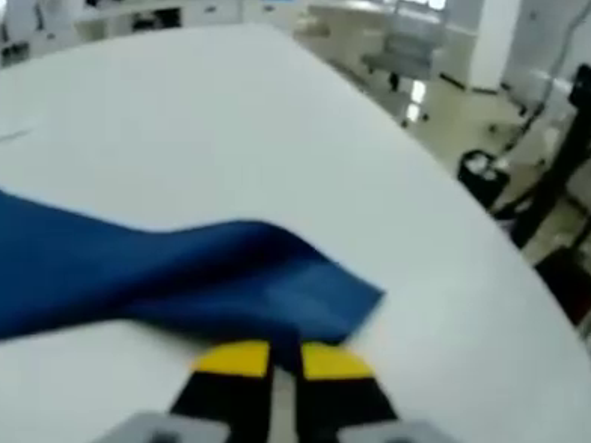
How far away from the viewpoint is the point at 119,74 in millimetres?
435

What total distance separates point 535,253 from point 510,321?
166.2 cm

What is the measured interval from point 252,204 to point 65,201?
155mm

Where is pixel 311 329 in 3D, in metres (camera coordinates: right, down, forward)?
(0.008, 0.050, 0.140)

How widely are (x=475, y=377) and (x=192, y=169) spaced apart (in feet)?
0.811

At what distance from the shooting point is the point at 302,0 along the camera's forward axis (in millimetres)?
1920

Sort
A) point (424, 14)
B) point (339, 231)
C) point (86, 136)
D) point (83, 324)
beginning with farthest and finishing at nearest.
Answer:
point (424, 14), point (86, 136), point (339, 231), point (83, 324)

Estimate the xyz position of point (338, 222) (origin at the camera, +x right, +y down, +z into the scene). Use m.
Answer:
(0.029, 0.001, 0.214)

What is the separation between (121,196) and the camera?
21.6 centimetres

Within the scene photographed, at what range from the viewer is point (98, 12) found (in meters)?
1.697

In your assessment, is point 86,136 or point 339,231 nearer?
point 339,231

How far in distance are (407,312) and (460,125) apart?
8.727ft

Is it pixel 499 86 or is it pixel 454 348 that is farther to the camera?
pixel 499 86

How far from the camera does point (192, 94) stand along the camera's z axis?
36.8 centimetres

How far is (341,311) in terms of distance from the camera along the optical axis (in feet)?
0.517

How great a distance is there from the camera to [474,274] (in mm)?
186

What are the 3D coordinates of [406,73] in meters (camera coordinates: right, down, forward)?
(0.778, -1.003, 1.909)

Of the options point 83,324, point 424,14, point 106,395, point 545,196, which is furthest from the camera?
point 424,14

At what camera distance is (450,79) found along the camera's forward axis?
3.233 meters

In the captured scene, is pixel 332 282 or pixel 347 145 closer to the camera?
pixel 332 282

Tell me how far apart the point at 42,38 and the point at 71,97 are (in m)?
2.019

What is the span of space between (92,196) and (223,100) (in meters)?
0.207

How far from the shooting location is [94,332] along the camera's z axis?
0.446 feet
